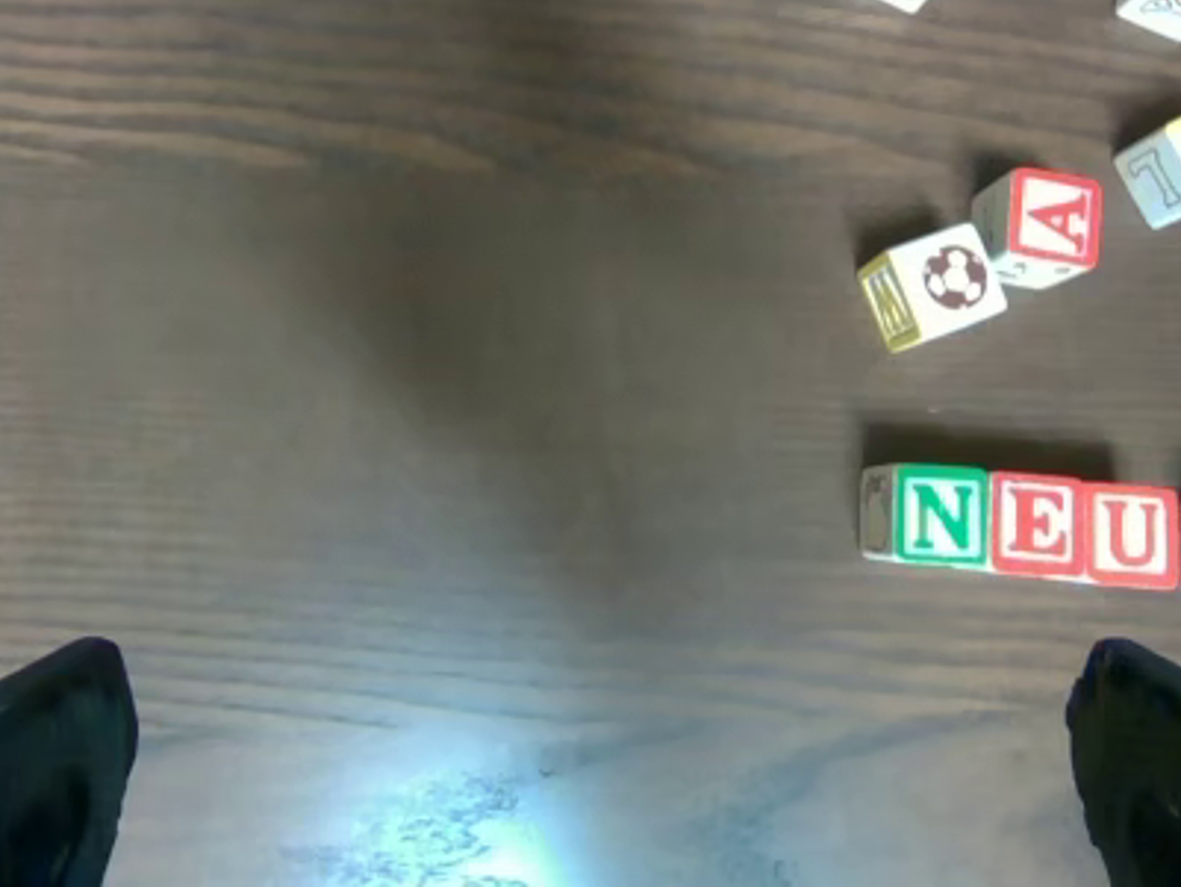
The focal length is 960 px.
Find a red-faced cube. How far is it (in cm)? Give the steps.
Pixel: (1041, 207)
Edges: (1036, 169), (1036, 287)
Apparent size = 287 − 169 = 118 px
Actual size ≈ 3.9 cm
Distance = focal length × actual size / apparent size = 960 × 3.9 / 118 = 31.7 cm
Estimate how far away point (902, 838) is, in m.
0.299
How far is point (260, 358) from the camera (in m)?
0.311
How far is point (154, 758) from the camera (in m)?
0.288
